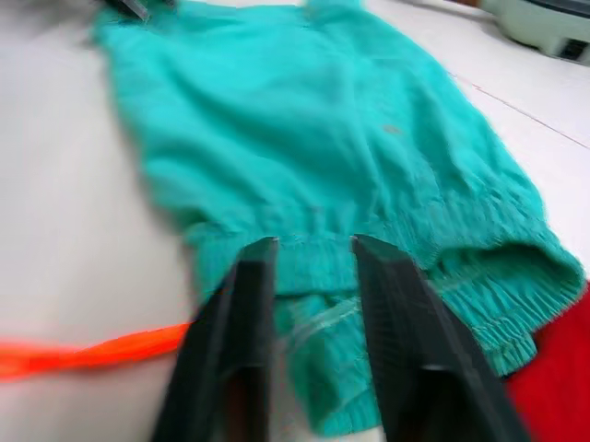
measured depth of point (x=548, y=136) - 27.9 cm
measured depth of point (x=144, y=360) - 12.2 cm
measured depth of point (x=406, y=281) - 7.2 cm
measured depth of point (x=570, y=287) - 13.7 cm
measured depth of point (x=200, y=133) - 19.2 cm
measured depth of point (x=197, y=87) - 22.0 cm
